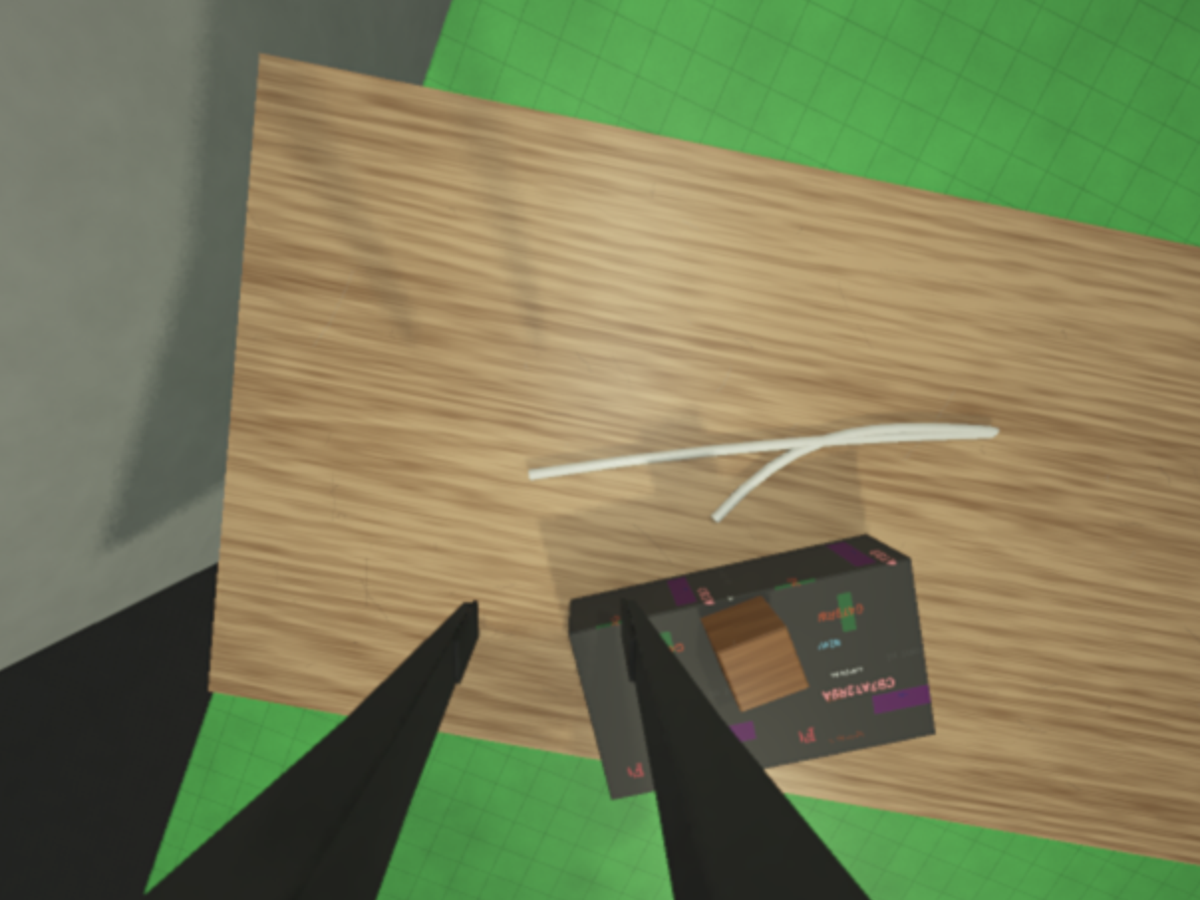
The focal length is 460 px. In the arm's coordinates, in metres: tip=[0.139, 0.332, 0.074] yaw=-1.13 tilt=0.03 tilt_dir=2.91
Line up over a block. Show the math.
Block: pixel (753, 652)
Going straight down, the gripper lands at: (560, 542)
Offset right in the picture ~ 0.074 m
Offset up in the picture ~ -0.021 m
Picture right, in the arm's axes = (cos(yaw), sin(yaw)) = (cos(-1.13), sin(-1.13)) = (0.427, -0.904)
Picture up, in the arm's axes = (-sin(yaw), cos(yaw)) = (0.904, 0.427)
Move = offset right * picture right + offset up * picture up = 0.074 * (0.427, -0.904) + (-0.021) * (0.904, 0.427) = (0.013, -0.076) m
Target = tip + move = (0.139, 0.332) + (0.013, -0.076) = (0.152, 0.256) m
Length of the move = sqrt(0.013**2 + (-0.076)**2) = 0.077 m
Already lined up (within 0.02 m)? 0.077 >= 0.02, so no
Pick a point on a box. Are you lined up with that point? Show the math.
Box: pixel (831, 632)
Going straight down, the gripper lands at: (560, 542)
Offset right in the picture ~ 0.117 m
Offset up in the picture ~ -0.029 m
Picture right, in the arm's axes = (cos(yaw), sin(yaw)) = (cos(-1.13), sin(-1.13)) = (0.427, -0.904)
Picture up, in the arm's axes = (-sin(yaw), cos(yaw)) = (0.904, 0.427)
Move = offset right * picture right + offset up * picture up = 0.117 * (0.427, -0.904) + (-0.029) * (0.904, 0.427) = (0.024, -0.118) m
Target = tip + move = (0.139, 0.332) + (0.024, -0.118) = (0.163, 0.214) m
Length of the move = sqrt(0.024**2 + (-0.118)**2) = 0.120 m
Lined up (within 0.02 m)? 0.120 >= 0.02, so no
